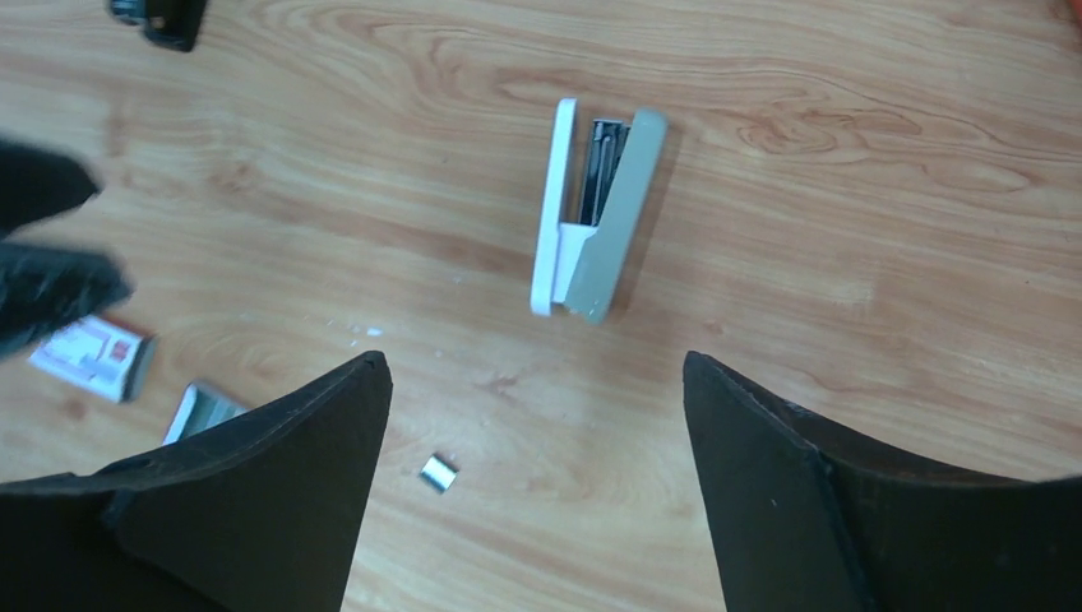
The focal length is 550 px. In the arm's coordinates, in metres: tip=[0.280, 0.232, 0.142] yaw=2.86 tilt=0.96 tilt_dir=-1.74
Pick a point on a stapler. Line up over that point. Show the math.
Stapler: pixel (583, 245)
Going straight down, the gripper lands at: (569, 357)
Offset right in the picture: about 0.010 m
Offset up in the picture: about 0.052 m
Picture right, in the arm's axes = (cos(yaw), sin(yaw)) = (cos(2.86), sin(2.86)) = (-0.961, 0.278)
Picture up, in the arm's axes = (-sin(yaw), cos(yaw)) = (-0.278, -0.961)
Move = offset right * picture right + offset up * picture up = 0.010 * (-0.961, 0.278) + 0.052 * (-0.278, -0.961) = (-0.024, -0.047) m
Target = tip + move = (0.280, 0.232) + (-0.024, -0.047) = (0.256, 0.185) m
Length of the move = sqrt((-0.024)^2 + (-0.047)^2) = 0.053 m
Lined up to begin with (within 0.02 m)? 0.053 >= 0.02, so no
